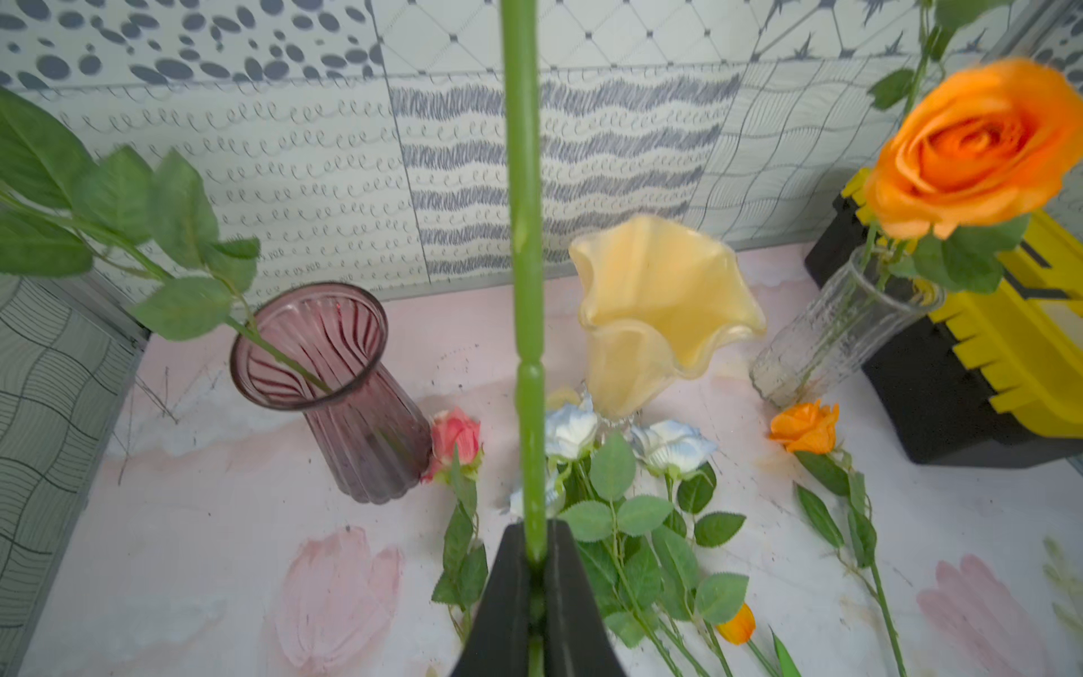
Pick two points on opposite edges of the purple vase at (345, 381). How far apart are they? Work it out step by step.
Physical size ≈ 20.6 cm
Edge pixels: (265, 304), (428, 461)
Size in pixels = √((428 - 265)² + (461 - 304)²) = 226 px
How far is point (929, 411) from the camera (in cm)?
43.2
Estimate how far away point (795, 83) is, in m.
0.49
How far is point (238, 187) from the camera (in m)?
0.42
